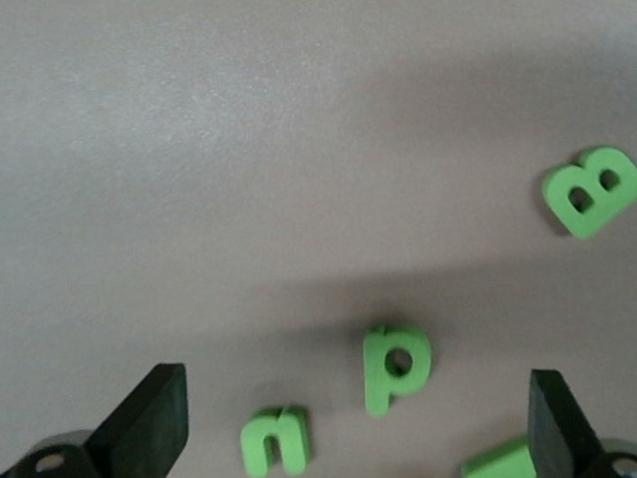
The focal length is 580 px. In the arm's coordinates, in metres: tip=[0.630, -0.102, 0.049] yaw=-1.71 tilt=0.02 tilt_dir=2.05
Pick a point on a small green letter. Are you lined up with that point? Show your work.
Small green letter: pixel (385, 379)
Spot straight below the gripper: (369, 333)
Offset right in the image ≈ 0.005 m
Offset up in the image ≈ -0.016 m
Image right, in the arm's axes = (cos(yaw), sin(yaw)) = (cos(-1.71), sin(-1.71)) = (-0.139, -0.990)
Image up, in the arm's axes = (-sin(yaw), cos(yaw)) = (0.990, -0.139)
Move = offset right × image right + offset up × image up = 0.005 × (-0.139, -0.990) + (-0.016) × (0.990, -0.139) = (-0.017, -0.003) m
Goal = tip + move = (0.630, -0.102) + (-0.017, -0.003) = (0.613, -0.105) m
Distance to move = √((-0.017)² + (-0.003)²) = 0.017 m
Lined up (within 0.02 m)? 0.017 < 0.02, so yes
